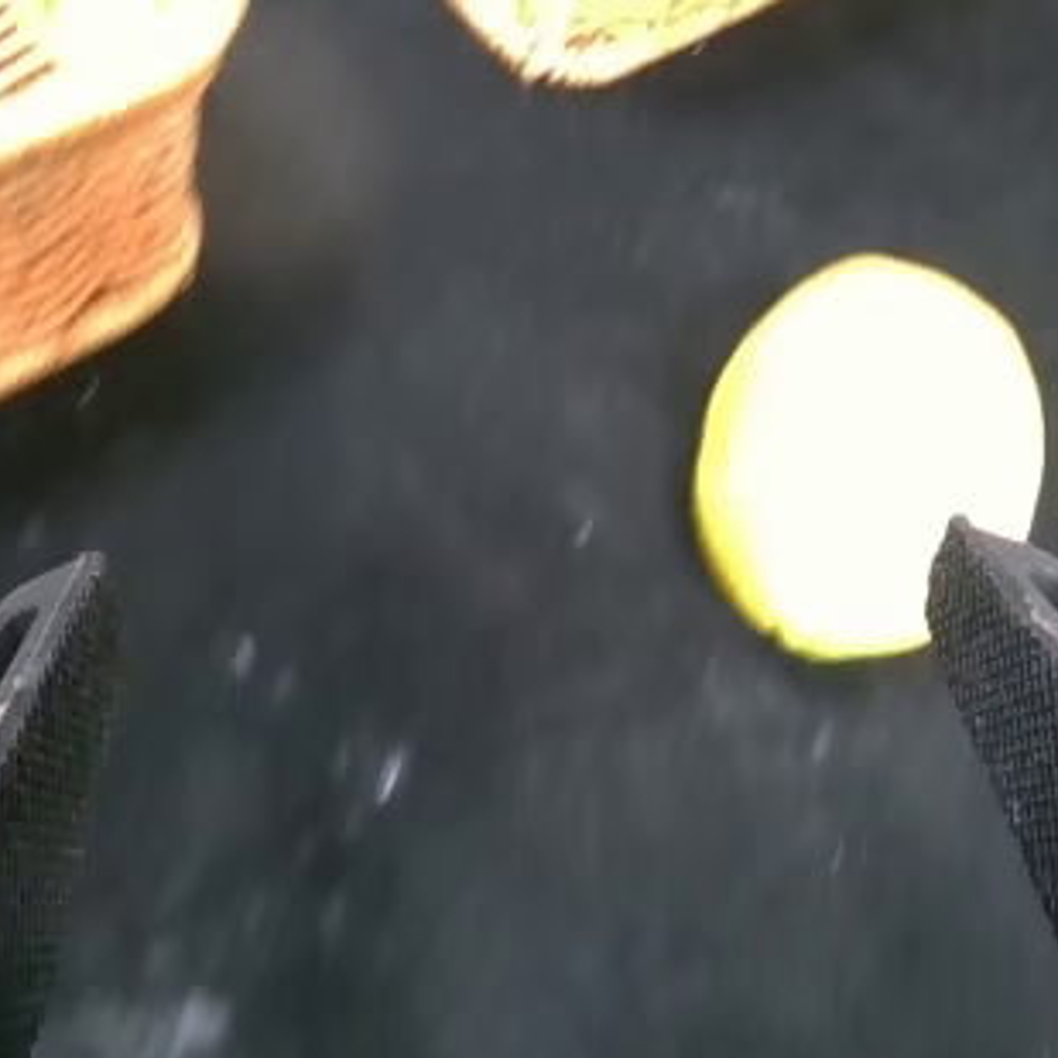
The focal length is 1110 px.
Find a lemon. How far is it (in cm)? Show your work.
Position in the image: (871, 453)
Endpoints: (730, 600), (999, 313)
Size in pixels = sqrt((999 - 730)^2 + (600 - 313)^2) = 393 px
True size ≈ 7.8 cm
Depth = focal length * true size / size in pixels = 1110 * 7.8 / 393 = 22.0 cm
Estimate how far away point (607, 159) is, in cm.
27.6
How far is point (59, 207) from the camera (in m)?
0.182
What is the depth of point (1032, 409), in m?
0.216
